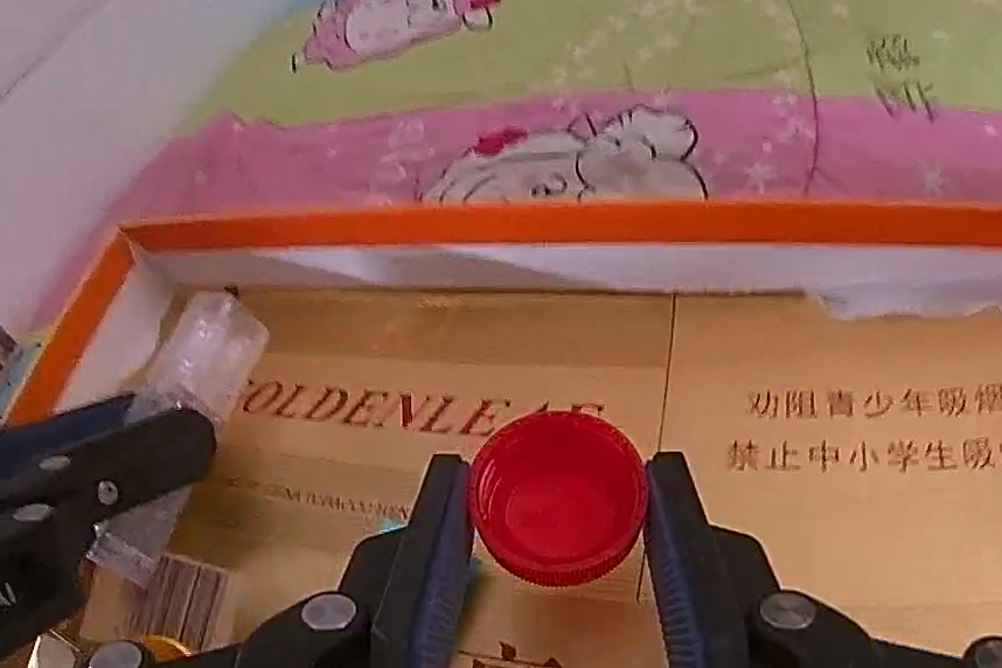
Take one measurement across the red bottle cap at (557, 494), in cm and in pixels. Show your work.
Physical span ≈ 3.1 cm
Edge pixels: (557, 409), (557, 588)
Apparent span = 588 − 409 = 179 px
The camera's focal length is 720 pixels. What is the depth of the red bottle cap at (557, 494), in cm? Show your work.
Distance from the camera = focal length × physical span ÷ apparent span = 720 × 3.1 ÷ 179 = 12.5 cm
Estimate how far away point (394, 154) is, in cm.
27.0
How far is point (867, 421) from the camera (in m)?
0.156
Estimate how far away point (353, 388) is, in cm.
19.2
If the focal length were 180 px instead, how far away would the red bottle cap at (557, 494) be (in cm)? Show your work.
Distance from the camera = focal length × physical span ÷ apparent span = 180 × 3.1 ÷ 179 = 3.1 cm
